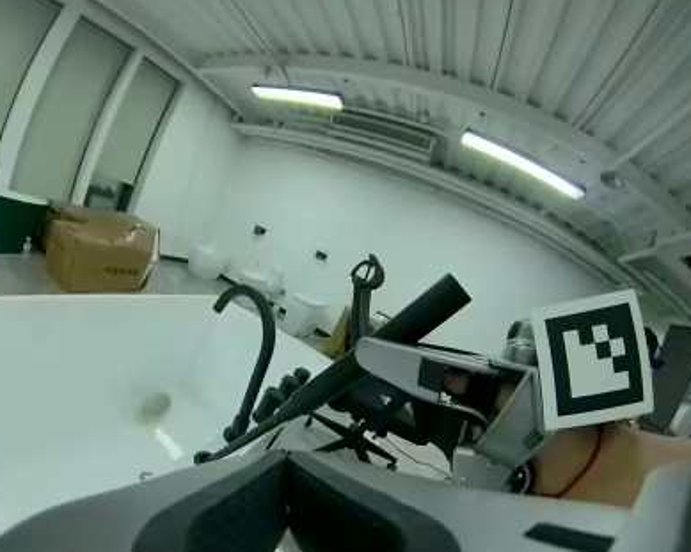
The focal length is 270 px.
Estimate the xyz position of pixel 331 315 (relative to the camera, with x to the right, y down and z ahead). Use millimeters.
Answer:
(-191, 543, 3743)

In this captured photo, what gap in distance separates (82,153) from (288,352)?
3.38 metres

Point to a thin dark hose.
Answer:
(272, 421)

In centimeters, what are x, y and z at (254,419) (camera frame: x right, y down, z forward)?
(-19.2, 31.7, 51.2)

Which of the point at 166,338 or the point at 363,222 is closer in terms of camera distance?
the point at 166,338

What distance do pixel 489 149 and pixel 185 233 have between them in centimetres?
418.9

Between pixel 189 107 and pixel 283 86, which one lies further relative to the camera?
pixel 189 107

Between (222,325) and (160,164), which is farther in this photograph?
(160,164)

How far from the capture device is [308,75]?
9.167ft

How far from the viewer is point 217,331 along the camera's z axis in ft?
3.94

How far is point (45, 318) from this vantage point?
462 millimetres

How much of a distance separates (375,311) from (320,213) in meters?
1.60

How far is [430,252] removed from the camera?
11.743 ft

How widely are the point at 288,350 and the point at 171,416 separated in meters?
0.59

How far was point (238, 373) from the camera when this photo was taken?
1.13 meters

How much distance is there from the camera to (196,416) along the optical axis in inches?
36.67

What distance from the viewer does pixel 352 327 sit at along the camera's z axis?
1.27 meters

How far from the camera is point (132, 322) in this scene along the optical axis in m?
0.77
